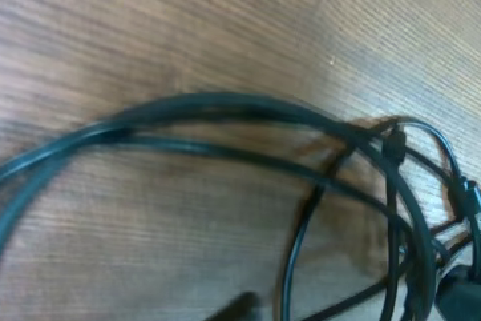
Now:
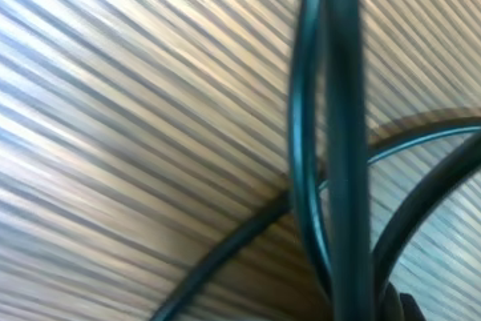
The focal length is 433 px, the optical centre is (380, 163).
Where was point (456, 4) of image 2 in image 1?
out of view
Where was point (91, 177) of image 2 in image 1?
out of view
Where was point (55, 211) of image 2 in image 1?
out of view
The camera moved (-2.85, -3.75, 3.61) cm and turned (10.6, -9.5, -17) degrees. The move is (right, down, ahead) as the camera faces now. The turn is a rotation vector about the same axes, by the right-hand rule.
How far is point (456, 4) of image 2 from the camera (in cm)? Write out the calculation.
In image 1: out of view, so can't triangulate
Depth ≈ 8.8 cm
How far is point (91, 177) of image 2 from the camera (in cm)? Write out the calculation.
In image 1: out of view, so can't triangulate
Depth ≈ 6.8 cm
